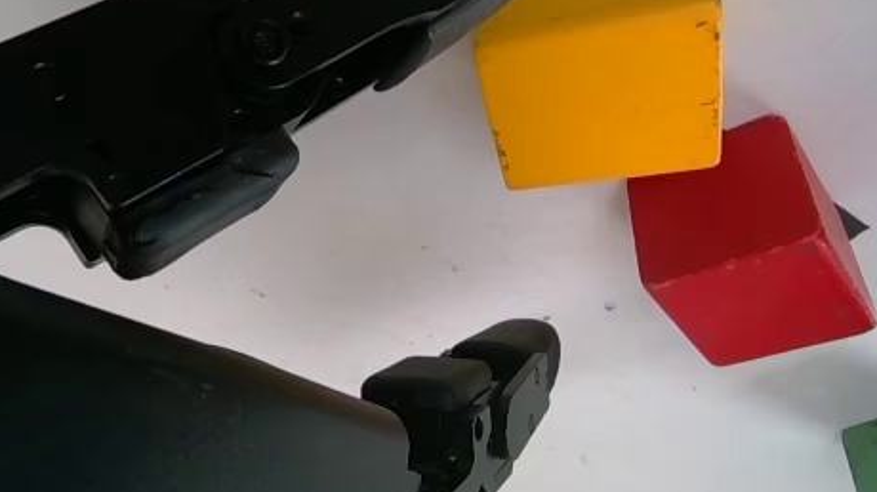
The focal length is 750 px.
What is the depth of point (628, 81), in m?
0.157
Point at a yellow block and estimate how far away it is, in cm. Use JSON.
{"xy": [603, 42], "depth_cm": 15.2}
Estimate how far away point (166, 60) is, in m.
0.085
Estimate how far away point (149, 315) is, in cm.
34.2
